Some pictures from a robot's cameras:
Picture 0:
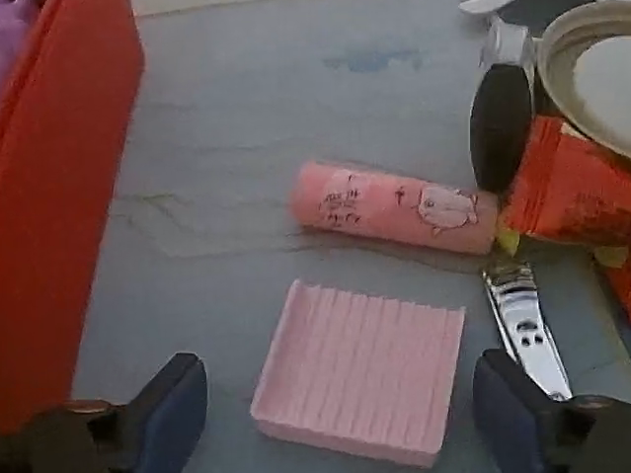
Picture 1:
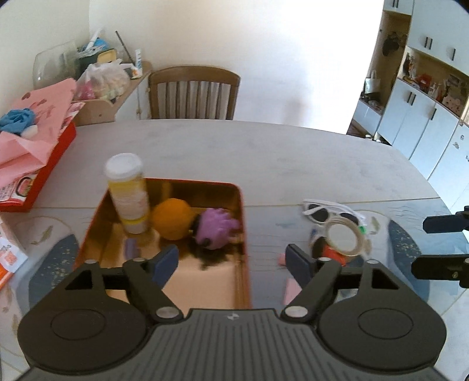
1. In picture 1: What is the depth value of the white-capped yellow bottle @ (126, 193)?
~22.9 centimetres
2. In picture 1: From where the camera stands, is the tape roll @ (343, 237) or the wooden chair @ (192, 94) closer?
The tape roll
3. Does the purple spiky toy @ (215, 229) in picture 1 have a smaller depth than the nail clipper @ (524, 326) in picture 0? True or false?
False
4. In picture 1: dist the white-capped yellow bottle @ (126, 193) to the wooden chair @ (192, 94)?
~95.3 centimetres
